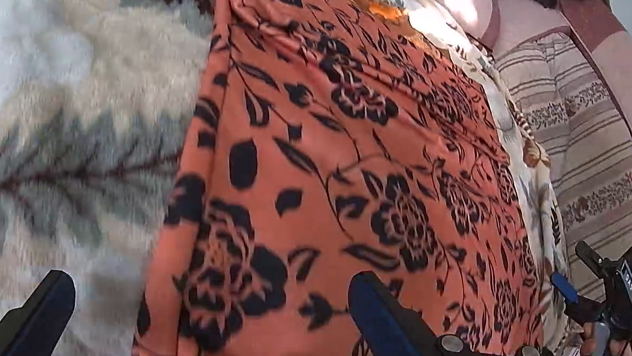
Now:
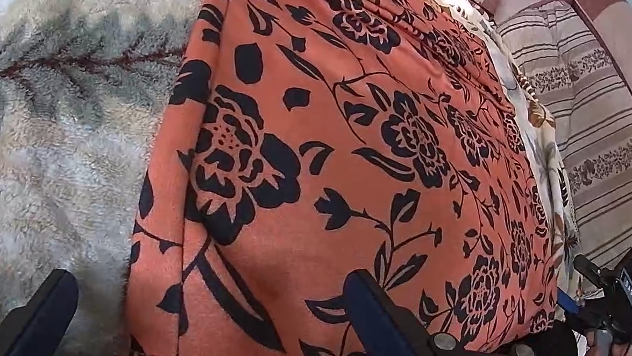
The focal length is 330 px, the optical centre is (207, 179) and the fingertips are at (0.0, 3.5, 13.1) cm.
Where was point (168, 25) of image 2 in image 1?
[163, 123]
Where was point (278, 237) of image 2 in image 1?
[263, 340]
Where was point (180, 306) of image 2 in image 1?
out of view
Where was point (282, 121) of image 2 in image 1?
[273, 230]
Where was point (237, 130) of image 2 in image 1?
[229, 245]
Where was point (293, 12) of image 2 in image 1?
[291, 92]
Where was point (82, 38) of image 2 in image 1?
[77, 145]
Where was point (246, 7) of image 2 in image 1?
[243, 94]
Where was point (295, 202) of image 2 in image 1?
[280, 308]
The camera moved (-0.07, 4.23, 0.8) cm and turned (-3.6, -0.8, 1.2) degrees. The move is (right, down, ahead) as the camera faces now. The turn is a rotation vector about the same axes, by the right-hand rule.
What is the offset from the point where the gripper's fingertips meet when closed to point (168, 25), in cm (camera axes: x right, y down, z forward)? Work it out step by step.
In image 1: (163, 123)
Lens distortion: too large to triangulate
Estimated depth ≈ 16.1 cm
Right of the camera ≈ -2.1 cm
Down from the camera ≈ -8.2 cm
Offset = (right, down, depth) - fingertips = (-2.1, -8.2, 16.1) - (0.0, 3.5, 13.1) = (-2.1, -11.7, 3.0) cm
Is that point where the fingertips would close? no
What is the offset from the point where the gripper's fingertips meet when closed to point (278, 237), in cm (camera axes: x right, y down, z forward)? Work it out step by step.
In image 1: (263, 340)
Lens distortion: too large to triangulate
Estimated depth ≈ 13.6 cm
Right of the camera = (x - centre x) × depth / focal length = (278 - 207) × 13.6 / 330 = 2.9 cm
Down from the camera = (y - centre y) × depth / focal length = (237 - 179) × 13.6 / 330 = 2.4 cm
Offset = (right, down, depth) - fingertips = (2.9, 2.4, 13.6) - (0.0, 3.5, 13.1) = (2.9, -1.1, 0.5) cm
Is that point where the fingertips would close? maybe
